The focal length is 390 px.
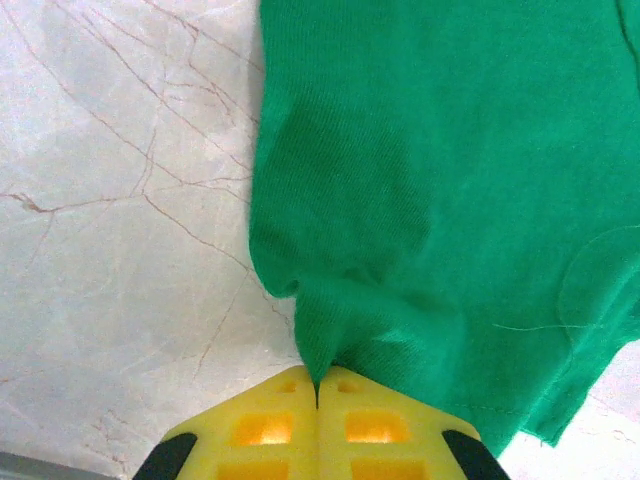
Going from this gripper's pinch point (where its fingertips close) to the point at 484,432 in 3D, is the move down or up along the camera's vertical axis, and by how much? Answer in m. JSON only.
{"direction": "down", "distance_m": 0.030}

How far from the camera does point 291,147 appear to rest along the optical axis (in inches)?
3.33

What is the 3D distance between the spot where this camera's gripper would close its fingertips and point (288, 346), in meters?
0.015

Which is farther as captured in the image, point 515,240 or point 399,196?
point 515,240

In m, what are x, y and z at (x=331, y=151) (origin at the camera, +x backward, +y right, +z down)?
(-0.087, 0.004, -0.020)

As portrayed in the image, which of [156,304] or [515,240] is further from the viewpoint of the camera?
[515,240]

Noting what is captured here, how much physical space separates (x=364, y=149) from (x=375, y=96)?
12mm

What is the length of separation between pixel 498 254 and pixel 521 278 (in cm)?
1.4

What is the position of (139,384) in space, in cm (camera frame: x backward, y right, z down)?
(-9.3, -4.2, 3.4)

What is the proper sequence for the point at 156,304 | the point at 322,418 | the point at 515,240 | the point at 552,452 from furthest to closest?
the point at 552,452 → the point at 515,240 → the point at 156,304 → the point at 322,418

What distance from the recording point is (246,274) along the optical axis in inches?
3.64

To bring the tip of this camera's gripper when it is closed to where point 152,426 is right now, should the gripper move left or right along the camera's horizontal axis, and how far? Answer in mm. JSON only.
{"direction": "left", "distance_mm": 42}

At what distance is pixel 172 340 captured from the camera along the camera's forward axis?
0.092 metres

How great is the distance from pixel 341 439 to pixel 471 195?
72mm

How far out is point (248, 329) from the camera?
98 millimetres

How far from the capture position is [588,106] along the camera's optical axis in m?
0.108

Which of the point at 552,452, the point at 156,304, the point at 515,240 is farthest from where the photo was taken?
the point at 552,452

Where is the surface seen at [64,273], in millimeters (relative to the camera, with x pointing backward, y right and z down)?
(-79, -51, 7)

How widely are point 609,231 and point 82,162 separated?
148mm

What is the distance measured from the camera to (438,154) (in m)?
0.096

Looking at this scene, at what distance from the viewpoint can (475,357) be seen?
125mm

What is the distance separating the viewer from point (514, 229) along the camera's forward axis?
115 mm

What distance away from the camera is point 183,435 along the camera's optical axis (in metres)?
0.062

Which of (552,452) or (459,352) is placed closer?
(459,352)

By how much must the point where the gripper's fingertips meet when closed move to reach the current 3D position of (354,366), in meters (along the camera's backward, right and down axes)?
(-0.004, 0.009, -0.004)

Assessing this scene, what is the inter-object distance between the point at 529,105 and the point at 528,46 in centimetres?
1.4

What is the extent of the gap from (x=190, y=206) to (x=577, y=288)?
0.123m
